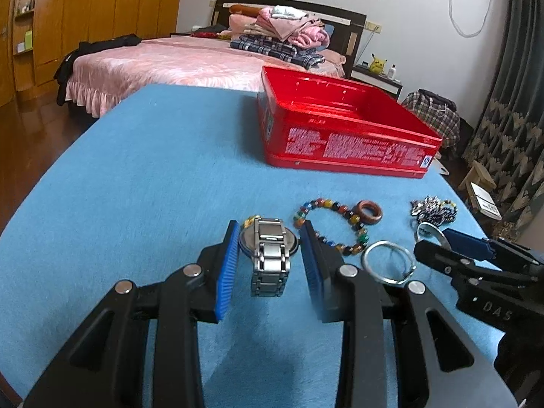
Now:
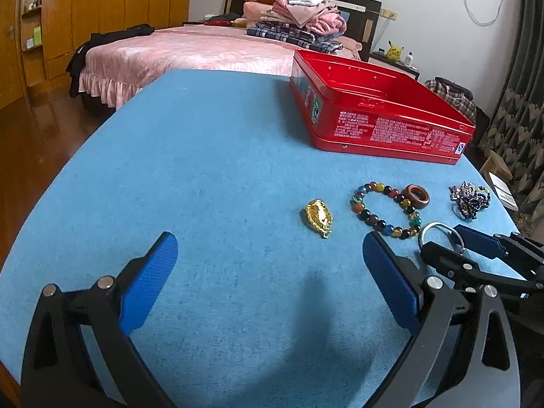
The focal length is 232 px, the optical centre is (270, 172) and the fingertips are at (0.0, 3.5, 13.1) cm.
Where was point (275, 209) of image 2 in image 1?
[216, 222]
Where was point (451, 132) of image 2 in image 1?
[414, 146]
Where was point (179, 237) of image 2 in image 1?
[128, 243]
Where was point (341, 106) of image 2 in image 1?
[291, 123]
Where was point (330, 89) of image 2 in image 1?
[280, 107]
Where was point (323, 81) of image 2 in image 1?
[276, 99]
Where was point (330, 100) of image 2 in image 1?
[279, 118]
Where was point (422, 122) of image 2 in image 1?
[379, 137]
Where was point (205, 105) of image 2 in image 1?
[171, 121]
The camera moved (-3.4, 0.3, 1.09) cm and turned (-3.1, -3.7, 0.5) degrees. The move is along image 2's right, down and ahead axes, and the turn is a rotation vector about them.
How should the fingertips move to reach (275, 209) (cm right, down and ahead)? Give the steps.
Same point in image 1: (216, 222)
Lens distortion: small
With the camera's turn undone = (216, 222) rotated by (3.1, 3.7, -0.5) degrees = (232, 209)
Shift in x = 232 - 275 = -43 px
Pixels from centre = 232 - 270 = -38 px
Depth = (focal length · move right - pixels from centre · move ahead) / shift = (232 · (-3.4) - (-38) · 1.09) / (-43) = (-788.8 - (-41.42)) / (-43) = -747.38 / (-43) = 17.4 cm
Right of the camera = (x - centre x) · depth / focal length = (275 - 270) · 17.4 / 232 = 0.4 cm
Down from the camera = (y - centre y) · depth / focal length = (209 - 172) · 17.4 / 232 = 2.8 cm
Offset = (right, down, depth) - fingertips = (0.4, 2.8, 17.4) - (0.0, 3.5, 13.1) = (0.4, -0.7, 4.3) cm
Would the fingertips close on that exact spot? no
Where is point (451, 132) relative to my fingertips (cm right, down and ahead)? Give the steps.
Same point in image 1: (414, 146)
Lens distortion: too large to triangulate
Estimated depth ≈ 22.7 cm
Right of the camera ≈ 23.1 cm
Down from the camera ≈ -5.0 cm
Offset = (right, down, depth) - fingertips = (23.1, -5.0, 22.7) - (0.0, 3.5, 13.1) = (23.1, -8.5, 9.6) cm
Would the fingertips close on that exact spot? no
